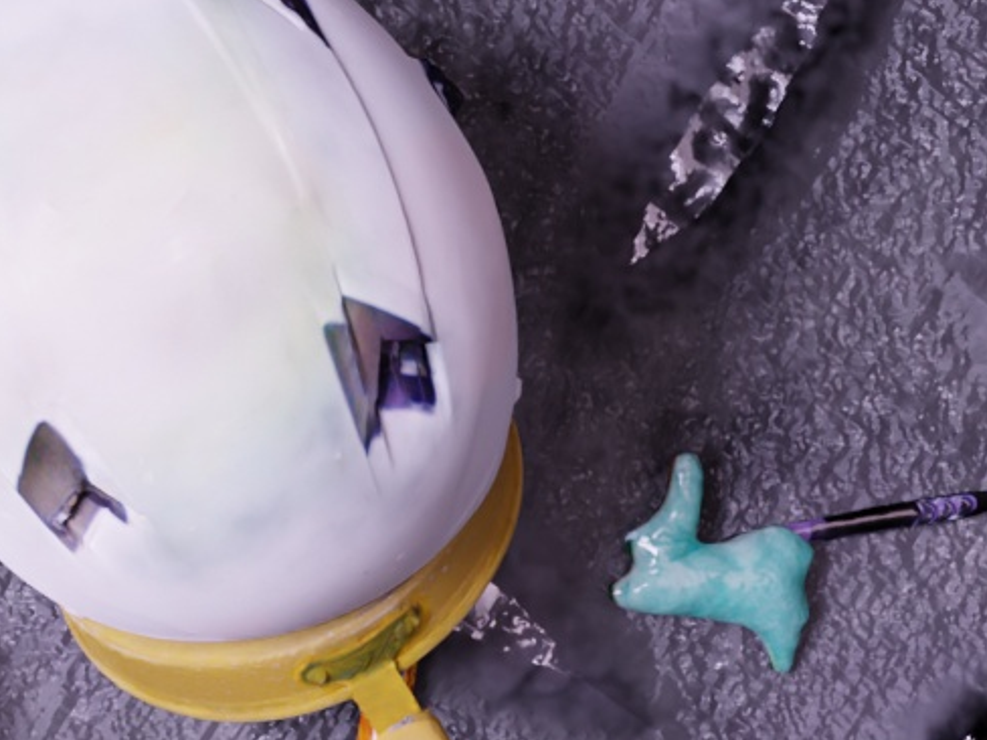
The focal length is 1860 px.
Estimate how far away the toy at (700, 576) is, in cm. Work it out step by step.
Edges: (625, 537), (810, 612)
True size: about 8.8 cm
Apparent size = sqrt((810 - 625)^2 + (612 - 537)^2) = 200 px
Distance = focal length * true size / apparent size = 1860 * 8.8 / 200 = 81.8 cm
